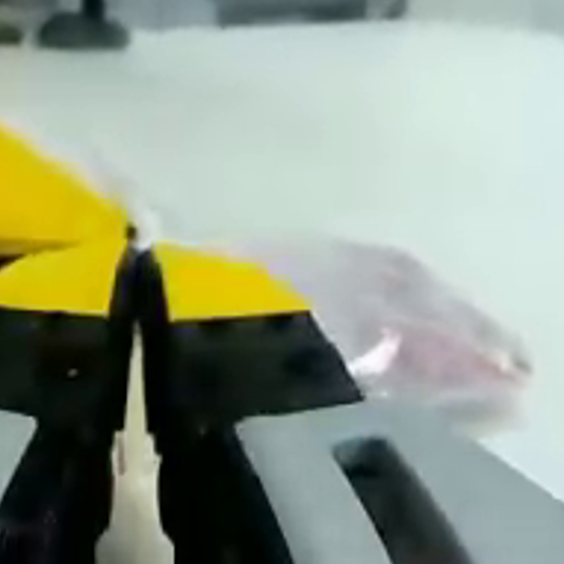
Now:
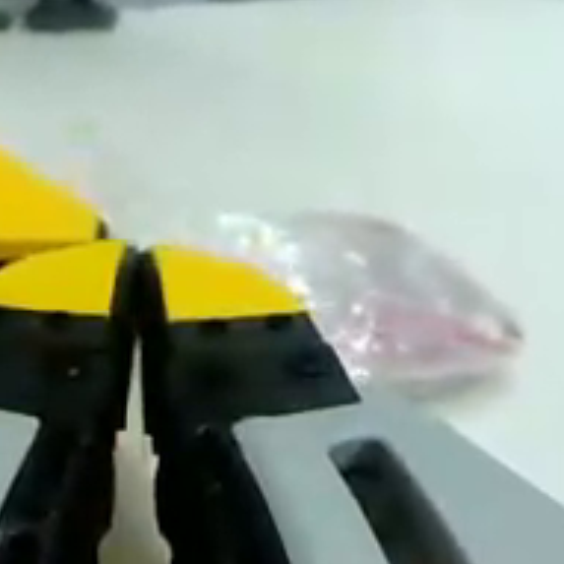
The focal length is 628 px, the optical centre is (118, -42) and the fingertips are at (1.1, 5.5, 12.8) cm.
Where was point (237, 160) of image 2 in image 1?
[243, 182]
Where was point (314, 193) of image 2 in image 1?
[319, 216]
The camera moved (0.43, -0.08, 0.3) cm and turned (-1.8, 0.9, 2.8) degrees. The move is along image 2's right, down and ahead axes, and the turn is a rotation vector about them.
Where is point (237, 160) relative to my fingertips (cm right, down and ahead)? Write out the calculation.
Match in image 1: (243, 182)
Lens distortion: too large to triangulate
Depth by eye ~ 29.9 cm
Right of the camera ~ 5.9 cm
Down from the camera ~ 10.1 cm
Offset = (right, down, depth) - fingertips = (5.9, 10.1, 29.9) - (1.1, 5.5, 12.8) = (4.8, 4.6, 17.1) cm
If I closed now, would that point be between the fingertips? no
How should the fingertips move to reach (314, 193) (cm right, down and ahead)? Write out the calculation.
Match in image 1: (319, 216)
Lens distortion: too large to triangulate
Depth by eye ~ 25.5 cm
Right of the camera ~ 8.7 cm
Down from the camera ~ 10.4 cm
Offset = (right, down, depth) - fingertips = (8.7, 10.4, 25.5) - (1.1, 5.5, 12.8) = (7.6, 4.9, 12.7) cm
If I closed now, would that point be between the fingertips? no
